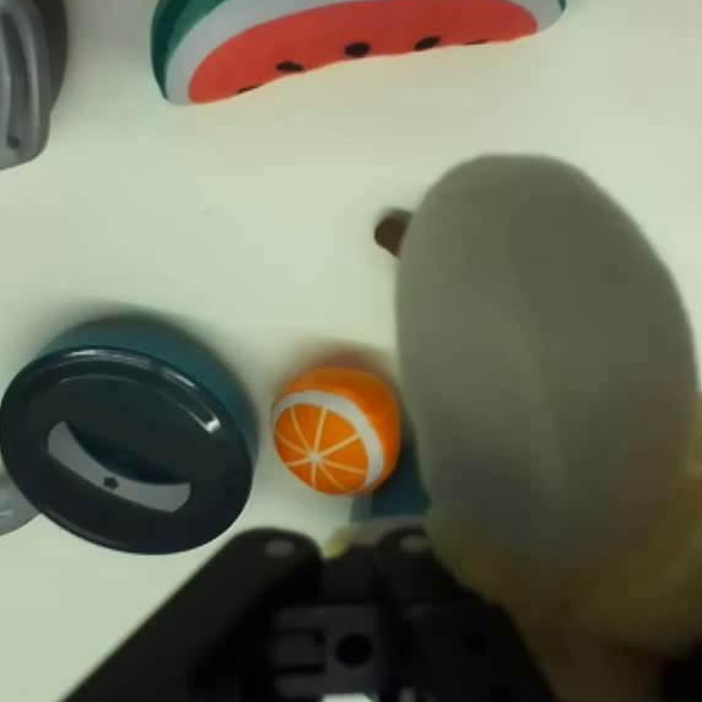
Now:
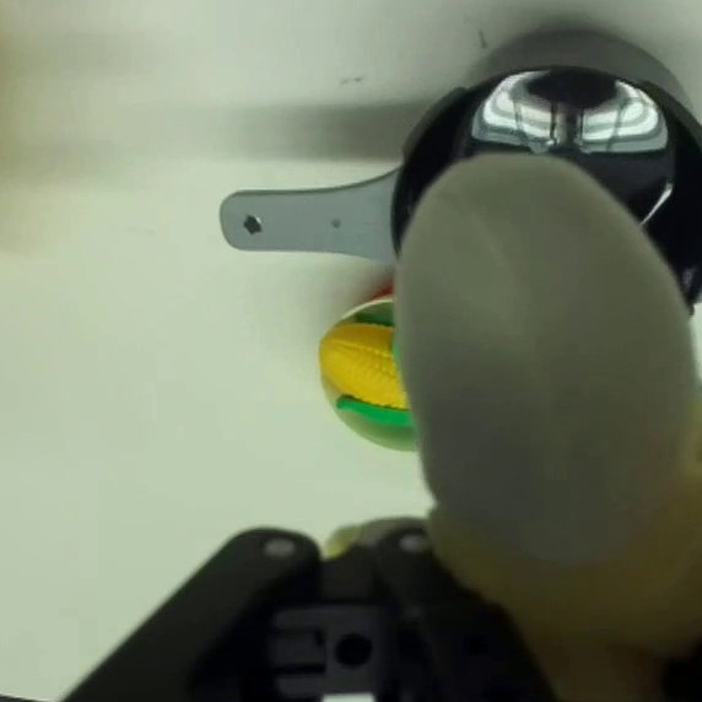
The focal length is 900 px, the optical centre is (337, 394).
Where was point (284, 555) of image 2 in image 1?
on the gripper
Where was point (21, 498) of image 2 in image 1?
out of view
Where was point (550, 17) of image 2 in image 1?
out of view
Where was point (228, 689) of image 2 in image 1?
on the gripper
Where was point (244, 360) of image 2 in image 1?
out of view
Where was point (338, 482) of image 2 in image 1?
out of view
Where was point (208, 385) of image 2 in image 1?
out of view
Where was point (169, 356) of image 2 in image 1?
out of view
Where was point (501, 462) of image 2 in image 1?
moved
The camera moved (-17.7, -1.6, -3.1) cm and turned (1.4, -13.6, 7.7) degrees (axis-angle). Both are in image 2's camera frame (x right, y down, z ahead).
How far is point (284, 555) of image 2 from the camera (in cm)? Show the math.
Match in image 1: it moves with the camera, so can't triangulate
Depth ~ 12.1 cm
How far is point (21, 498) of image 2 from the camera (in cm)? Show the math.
Match in image 1: out of view, so can't triangulate
Depth ~ 57.2 cm
